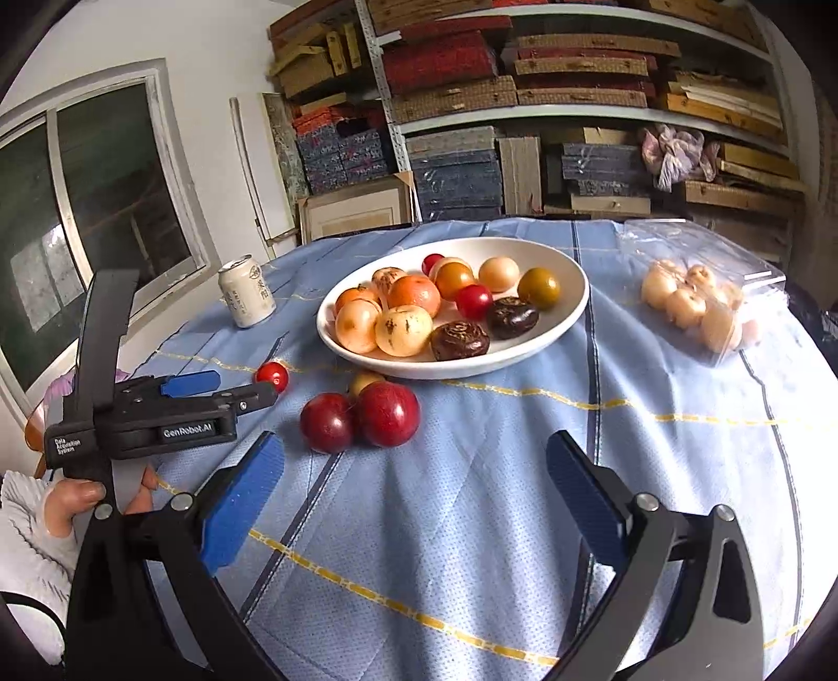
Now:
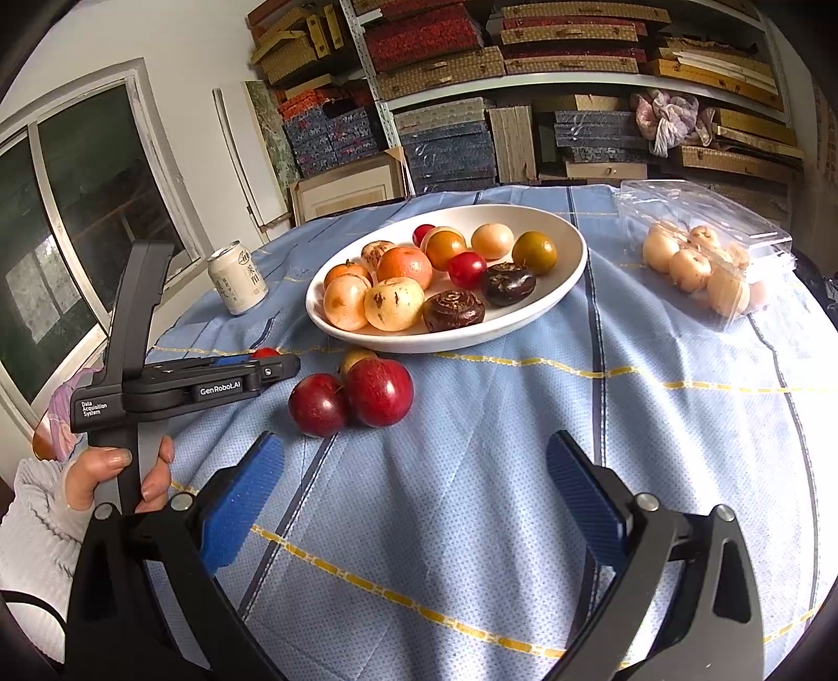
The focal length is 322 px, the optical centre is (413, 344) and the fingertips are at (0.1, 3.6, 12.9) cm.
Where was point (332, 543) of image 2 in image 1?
[336, 554]
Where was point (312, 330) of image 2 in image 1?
[322, 350]
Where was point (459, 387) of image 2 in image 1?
[462, 413]
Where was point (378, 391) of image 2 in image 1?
[388, 413]
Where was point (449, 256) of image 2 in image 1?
[457, 288]
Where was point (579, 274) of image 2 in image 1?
[580, 310]
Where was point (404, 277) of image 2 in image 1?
[414, 306]
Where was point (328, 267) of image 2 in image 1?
[340, 290]
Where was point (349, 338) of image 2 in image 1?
[358, 361]
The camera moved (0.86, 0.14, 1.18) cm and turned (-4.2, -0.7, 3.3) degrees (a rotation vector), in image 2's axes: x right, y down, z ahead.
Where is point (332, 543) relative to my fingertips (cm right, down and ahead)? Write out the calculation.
Match in image 1: (336, 554)
Lens distortion: too large to triangulate
Estimated depth ~ 13.9 cm
Right of the camera ~ -4.2 cm
Down from the camera ~ 10.2 cm
Offset = (right, down, depth) - fingertips = (-4.2, 10.2, 13.9) - (0.1, 3.6, 12.9) = (-4.3, 6.6, 1.0) cm
Would closing now pinch that exact spot? no
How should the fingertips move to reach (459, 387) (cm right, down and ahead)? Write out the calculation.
Match in image 1: (462, 413)
Lens distortion: small
Corrected for the turn = (462, 413) rotated by (4.2, 0.7, -3.3) degrees = (469, 386)
Parallax in x = 469 - 459 = 10 px
Pixels from centre = 469 - 413 = 56 px
Depth = (focal length * move right - pixels from centre * move ahead) / parallax = (322 * 0.86 - 56 * 1.18) / 10 = (276.92 - 66.08) / 10 = 210.84 / 10 = 21.1 cm
Right of the camera = (x - centre x) * depth / focal length = (459 - 413) * 21.1 / 322 = 3.0 cm
Down from the camera = (y - centre y) * depth / focal length = (387 - 344) * 21.1 / 322 = 2.8 cm
Offset = (right, down, depth) - fingertips = (3.0, 2.8, 21.1) - (0.1, 3.6, 12.9) = (2.9, -0.8, 8.2) cm
Would closing now pinch that exact spot? no
